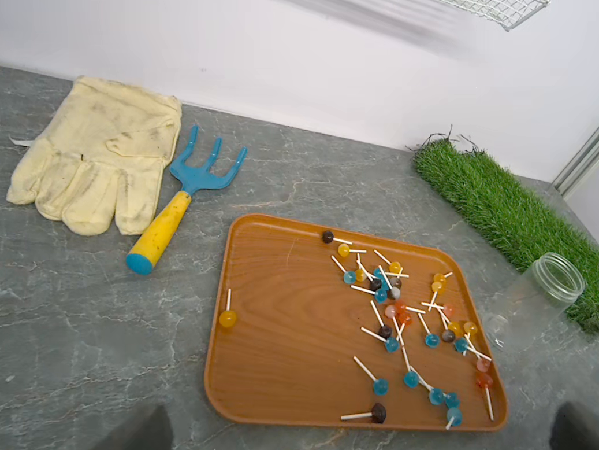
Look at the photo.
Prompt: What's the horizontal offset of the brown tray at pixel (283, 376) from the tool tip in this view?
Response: 0.061 metres to the left

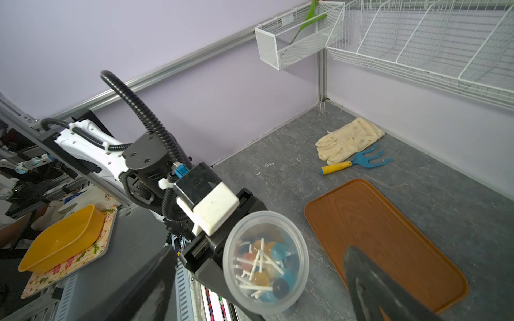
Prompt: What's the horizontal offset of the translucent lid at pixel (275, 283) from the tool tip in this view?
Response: 0.011 metres to the right

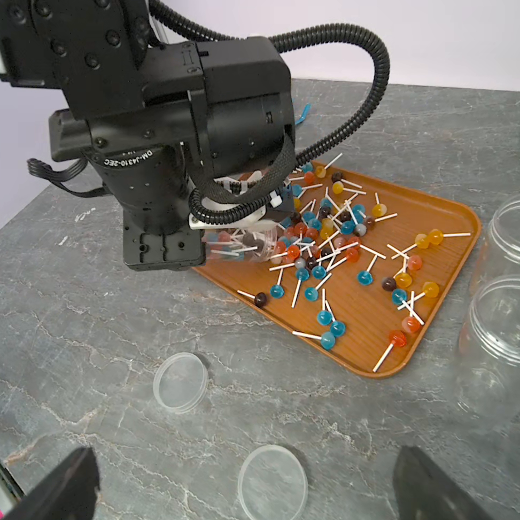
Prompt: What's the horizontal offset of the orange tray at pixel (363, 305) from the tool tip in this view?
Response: 0.120 metres to the right

